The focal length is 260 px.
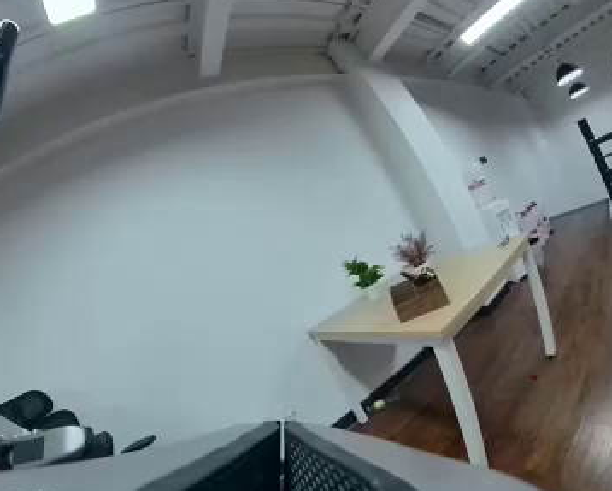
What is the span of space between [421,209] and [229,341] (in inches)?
76.65

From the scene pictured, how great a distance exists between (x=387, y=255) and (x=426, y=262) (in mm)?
621

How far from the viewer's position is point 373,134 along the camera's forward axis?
2378 mm

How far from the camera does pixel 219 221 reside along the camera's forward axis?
154.7cm

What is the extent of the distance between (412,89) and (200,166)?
2.782 metres

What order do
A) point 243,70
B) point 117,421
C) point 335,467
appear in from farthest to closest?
point 243,70 → point 117,421 → point 335,467

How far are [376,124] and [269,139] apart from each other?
1070mm

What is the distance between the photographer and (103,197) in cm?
131.1

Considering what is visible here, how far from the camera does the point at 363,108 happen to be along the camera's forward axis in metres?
2.376

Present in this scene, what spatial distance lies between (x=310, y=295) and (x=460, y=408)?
3.555 ft

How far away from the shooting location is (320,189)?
192.1 cm

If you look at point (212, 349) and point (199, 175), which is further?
point (199, 175)

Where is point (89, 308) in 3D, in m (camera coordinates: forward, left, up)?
(1.103, 1.178, -0.299)

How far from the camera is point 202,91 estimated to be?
170.3 cm

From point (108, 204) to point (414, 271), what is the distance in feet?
5.936

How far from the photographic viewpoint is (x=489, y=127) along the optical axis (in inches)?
141.14

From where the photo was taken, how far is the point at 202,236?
58.09 inches

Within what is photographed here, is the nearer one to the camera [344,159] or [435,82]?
[344,159]

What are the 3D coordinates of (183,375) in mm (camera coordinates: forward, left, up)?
(1189, 668, -692)

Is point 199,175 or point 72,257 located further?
point 199,175

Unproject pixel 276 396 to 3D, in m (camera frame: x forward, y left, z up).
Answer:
(1.347, 0.171, -0.886)

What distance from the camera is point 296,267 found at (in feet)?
5.418

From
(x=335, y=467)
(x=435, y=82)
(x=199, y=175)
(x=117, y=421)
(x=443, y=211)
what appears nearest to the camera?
(x=335, y=467)
